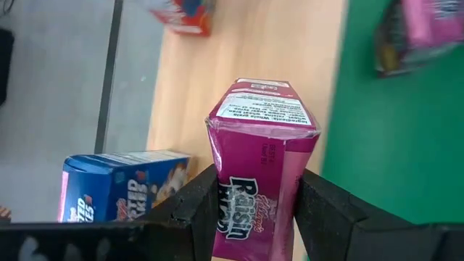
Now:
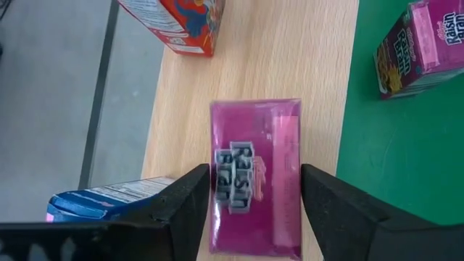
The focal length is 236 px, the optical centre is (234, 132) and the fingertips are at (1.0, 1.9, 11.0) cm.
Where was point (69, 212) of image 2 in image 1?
[80, 170]
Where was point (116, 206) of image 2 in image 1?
[120, 166]
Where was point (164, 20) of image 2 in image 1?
[162, 0]
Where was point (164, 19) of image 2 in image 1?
[163, 0]
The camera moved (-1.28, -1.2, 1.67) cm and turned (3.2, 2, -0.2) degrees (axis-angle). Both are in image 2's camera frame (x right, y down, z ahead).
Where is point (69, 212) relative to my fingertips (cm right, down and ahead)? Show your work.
In image 1: (80, 170)
Lens distortion: small
With the camera's turn undone = (80, 170) rotated by (-3.2, -2, 0.2) degrees = (66, 184)
Parallax in y = 184 - 212 = -28 px
Pixels from centre = 184 - 132 = 52 px
Depth = (focal length * move down - pixels from centre * move ahead) / parallax = (236 * (-1.2) - 52 * 1.67) / (-28) = (-283.2 - 86.84) / (-28) = -370.04 / (-28) = 13.2 cm
Right of the camera ~ -9.4 cm
Down from the camera ~ 4.5 cm
From the fingertips = (right, down, depth) - fingertips = (-9.4, 4.5, 13.2) - (1.0, 1.9, 11.0) = (-10.4, 2.6, 2.2) cm
Between the fingers? no
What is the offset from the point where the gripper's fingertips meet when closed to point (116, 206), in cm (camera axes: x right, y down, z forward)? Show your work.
In image 1: (120, 166)
Lens distortion: small
With the camera's turn undone = (120, 166) rotated by (-3.2, -2, 0.2) degrees = (108, 180)
Parallax in y = 180 - 206 = -26 px
Pixels from centre = 180 - 132 = 48 px
Depth = (focal length * move down - pixels from centre * move ahead) / parallax = (236 * (-1.2) - 48 * 1.67) / (-26) = (-283.2 - 80.16) / (-26) = -363.36 / (-26) = 14.0 cm
Right of the camera = (x - centre x) * depth / focal length = (116 - 234) * 14.0 / 236 = -7.0 cm
Down from the camera = (y - centre y) * depth / focal length = (206 - 132) * 14.0 / 236 = 4.4 cm
From the fingertips = (right, down, depth) - fingertips = (-7.0, 4.4, 14.0) - (1.0, 1.9, 11.0) = (-8.0, 2.5, 3.0) cm
Between the fingers? no
